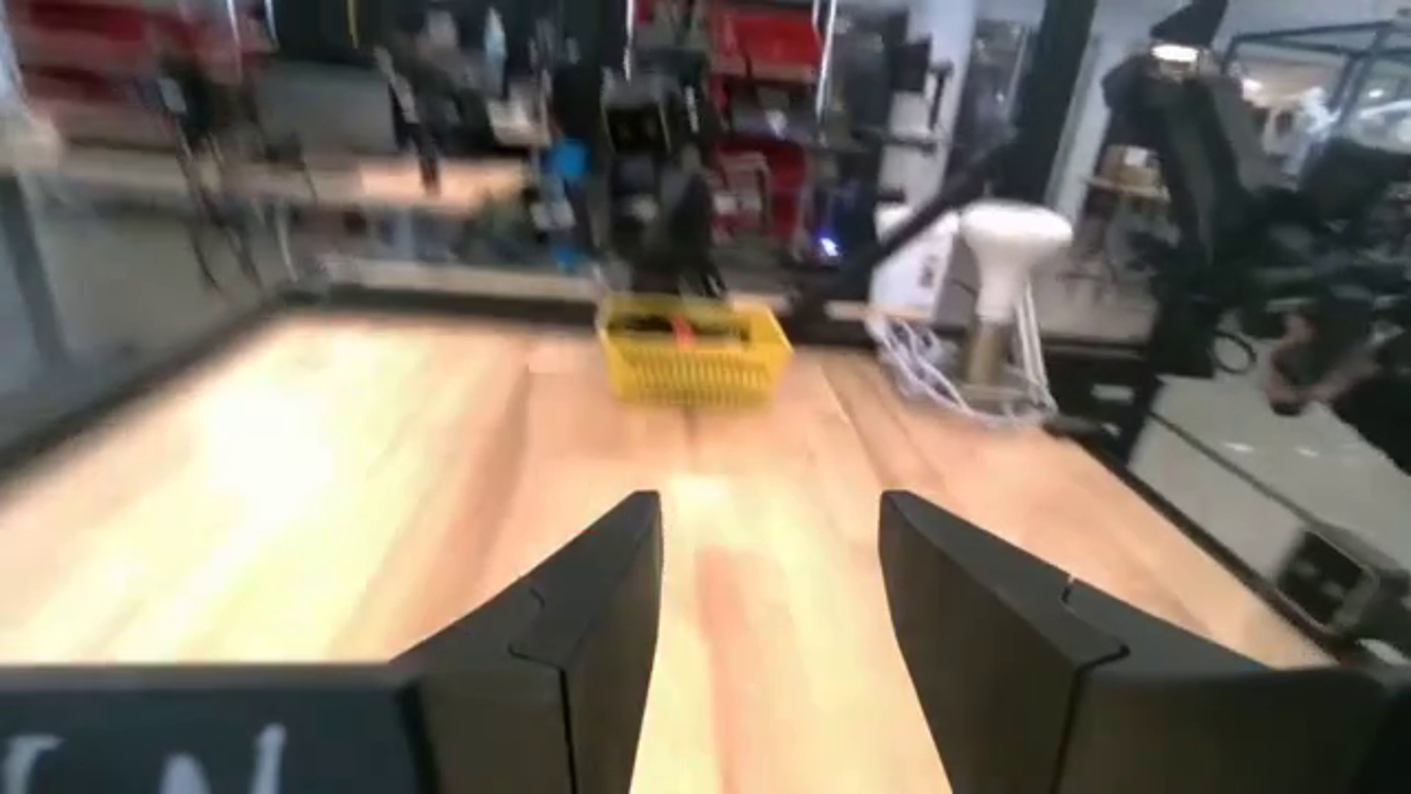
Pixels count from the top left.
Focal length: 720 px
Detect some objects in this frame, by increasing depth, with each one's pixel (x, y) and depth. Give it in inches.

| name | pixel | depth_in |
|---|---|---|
| yellow plastic basket | [658, 369] | 22.6 |
| white funnel-shaped device | [1008, 241] | 23.5 |
| white cable | [918, 360] | 26.1 |
| white cable | [1030, 353] | 27.3 |

